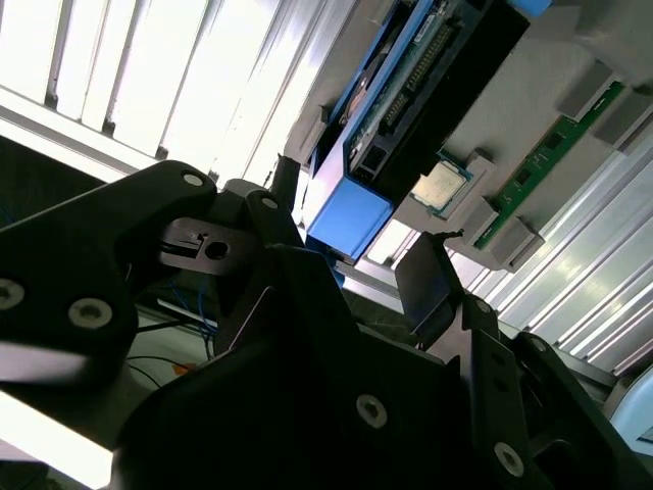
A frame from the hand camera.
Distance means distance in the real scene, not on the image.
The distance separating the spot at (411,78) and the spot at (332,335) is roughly 9 cm.
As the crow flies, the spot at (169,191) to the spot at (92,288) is 4 cm.
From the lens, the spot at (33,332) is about 5 cm away.
